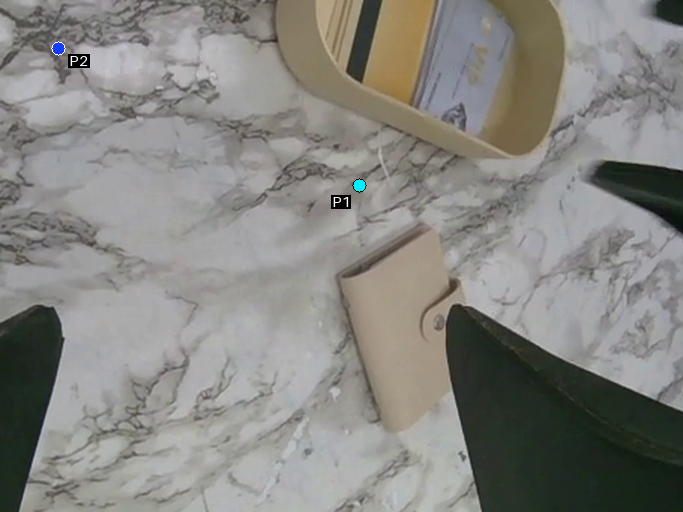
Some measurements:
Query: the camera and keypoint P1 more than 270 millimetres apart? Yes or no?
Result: Yes.
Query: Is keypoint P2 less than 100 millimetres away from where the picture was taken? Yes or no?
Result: No.
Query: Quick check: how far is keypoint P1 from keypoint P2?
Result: 177 millimetres.
